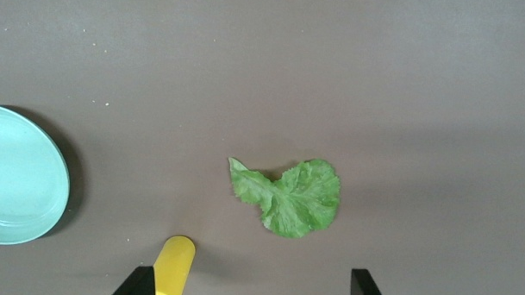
Fingertip proximity: the yellow squeeze bottle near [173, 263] or the mint-green plate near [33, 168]?
The yellow squeeze bottle is nearer.
